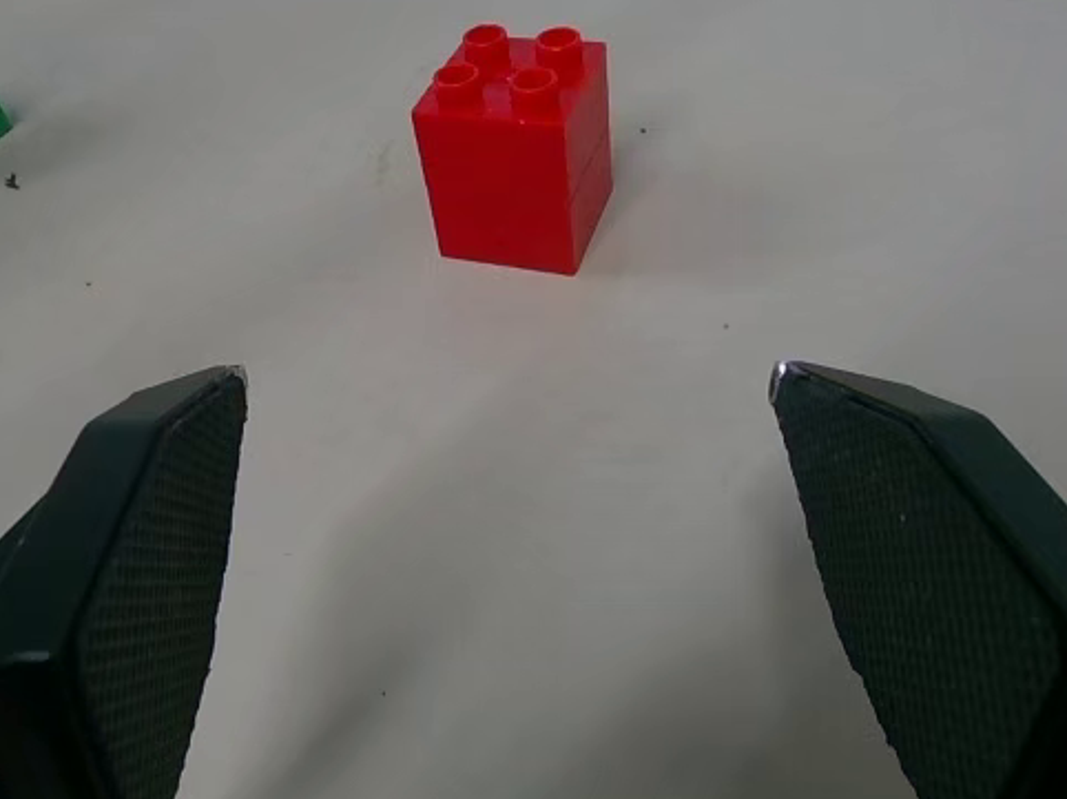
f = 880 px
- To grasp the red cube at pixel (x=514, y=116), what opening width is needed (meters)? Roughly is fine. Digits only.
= 0.04
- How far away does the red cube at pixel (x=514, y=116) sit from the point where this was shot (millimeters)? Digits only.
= 156
